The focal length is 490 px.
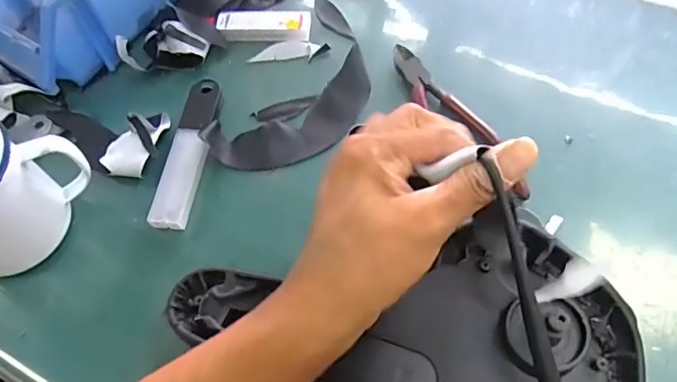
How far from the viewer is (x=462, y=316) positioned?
246 mm

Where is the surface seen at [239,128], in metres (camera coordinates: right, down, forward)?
(-0.078, -0.048, 0.393)

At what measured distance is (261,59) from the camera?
0.43m

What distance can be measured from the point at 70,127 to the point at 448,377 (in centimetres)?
35.0

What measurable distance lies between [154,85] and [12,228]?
6.68 inches

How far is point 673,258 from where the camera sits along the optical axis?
1.006 feet

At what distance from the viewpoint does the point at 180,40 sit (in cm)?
42.2

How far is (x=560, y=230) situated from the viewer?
32.3cm

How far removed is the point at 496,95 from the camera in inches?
15.14

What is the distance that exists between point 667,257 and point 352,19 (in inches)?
12.15

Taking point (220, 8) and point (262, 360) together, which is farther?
point (220, 8)

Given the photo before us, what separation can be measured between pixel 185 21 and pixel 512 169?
33.9cm

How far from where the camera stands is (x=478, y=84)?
0.39 m

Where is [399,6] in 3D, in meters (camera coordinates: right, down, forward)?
(0.055, -0.164, 0.447)

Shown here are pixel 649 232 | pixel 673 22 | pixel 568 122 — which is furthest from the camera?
pixel 673 22

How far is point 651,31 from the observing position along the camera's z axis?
412 mm

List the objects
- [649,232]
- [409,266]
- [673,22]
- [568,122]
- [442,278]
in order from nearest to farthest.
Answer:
[409,266] → [442,278] → [649,232] → [568,122] → [673,22]

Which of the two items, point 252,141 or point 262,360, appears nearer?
point 262,360

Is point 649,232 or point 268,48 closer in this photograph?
point 649,232

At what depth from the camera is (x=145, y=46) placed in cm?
43.8

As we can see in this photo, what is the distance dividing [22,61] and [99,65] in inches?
2.22

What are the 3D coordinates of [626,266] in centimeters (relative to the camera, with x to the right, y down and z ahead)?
(18.7, 4.9, 30.9)

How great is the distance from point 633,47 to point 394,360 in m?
0.34
